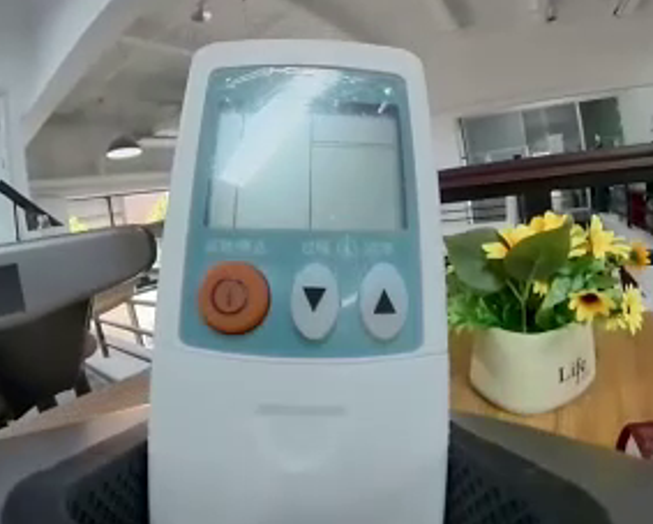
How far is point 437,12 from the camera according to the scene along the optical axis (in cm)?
454.3

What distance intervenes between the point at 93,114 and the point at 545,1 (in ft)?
24.486

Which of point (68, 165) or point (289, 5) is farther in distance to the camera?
point (68, 165)

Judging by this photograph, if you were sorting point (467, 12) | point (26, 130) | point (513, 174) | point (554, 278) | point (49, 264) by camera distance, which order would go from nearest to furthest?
point (49, 264) < point (554, 278) < point (513, 174) < point (26, 130) < point (467, 12)

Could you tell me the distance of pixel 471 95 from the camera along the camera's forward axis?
19.825 ft

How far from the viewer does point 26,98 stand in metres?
2.250

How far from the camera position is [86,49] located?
1.683m

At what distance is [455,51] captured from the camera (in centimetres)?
565.9

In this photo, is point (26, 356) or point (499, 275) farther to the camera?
point (499, 275)

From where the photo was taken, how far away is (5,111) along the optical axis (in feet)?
7.074

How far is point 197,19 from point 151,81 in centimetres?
204.5

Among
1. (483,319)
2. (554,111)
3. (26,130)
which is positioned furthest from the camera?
(554,111)

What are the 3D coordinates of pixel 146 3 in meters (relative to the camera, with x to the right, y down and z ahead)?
(-0.949, -1.379, 1.437)

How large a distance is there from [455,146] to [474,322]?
7.238m

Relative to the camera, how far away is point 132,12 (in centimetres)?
148.4

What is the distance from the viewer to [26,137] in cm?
265.2

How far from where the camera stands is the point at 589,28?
4361 mm

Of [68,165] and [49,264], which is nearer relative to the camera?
[49,264]

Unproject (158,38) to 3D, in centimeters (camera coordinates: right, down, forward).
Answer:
(-212.6, -284.9, 363.4)

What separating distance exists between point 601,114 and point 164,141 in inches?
329.26

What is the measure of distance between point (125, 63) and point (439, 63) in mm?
5442

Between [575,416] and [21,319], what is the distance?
41.4cm

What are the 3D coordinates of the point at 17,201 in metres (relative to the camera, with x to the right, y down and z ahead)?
(-1.249, -0.226, 1.097)
